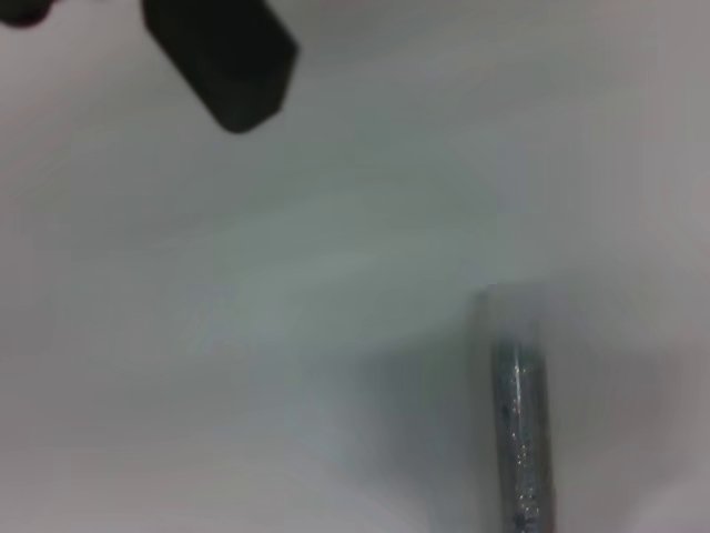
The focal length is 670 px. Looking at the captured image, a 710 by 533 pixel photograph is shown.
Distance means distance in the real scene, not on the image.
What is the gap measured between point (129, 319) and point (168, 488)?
51 millimetres

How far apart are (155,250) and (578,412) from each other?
13.5 cm

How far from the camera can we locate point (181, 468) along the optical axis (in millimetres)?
197

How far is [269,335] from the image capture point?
202mm

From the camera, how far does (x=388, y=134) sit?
209 millimetres

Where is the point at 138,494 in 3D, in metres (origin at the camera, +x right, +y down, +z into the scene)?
(-0.065, 0.066, 0.197)

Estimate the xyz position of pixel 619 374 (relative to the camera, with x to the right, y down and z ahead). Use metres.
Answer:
(0.074, 0.031, 0.196)

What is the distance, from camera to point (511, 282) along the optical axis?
20.1 centimetres

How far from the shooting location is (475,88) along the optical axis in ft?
0.69

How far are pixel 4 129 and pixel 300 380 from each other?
12.3 centimetres

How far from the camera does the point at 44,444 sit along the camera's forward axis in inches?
7.87

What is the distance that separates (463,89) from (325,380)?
0.325 feet

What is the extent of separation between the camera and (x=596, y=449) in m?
0.19

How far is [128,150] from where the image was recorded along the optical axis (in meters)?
0.21

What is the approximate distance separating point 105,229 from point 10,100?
53mm

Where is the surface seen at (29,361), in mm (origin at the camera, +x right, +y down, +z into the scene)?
(-100, 28, 204)

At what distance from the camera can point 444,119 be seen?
0.21 meters

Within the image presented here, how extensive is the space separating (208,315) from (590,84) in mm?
137
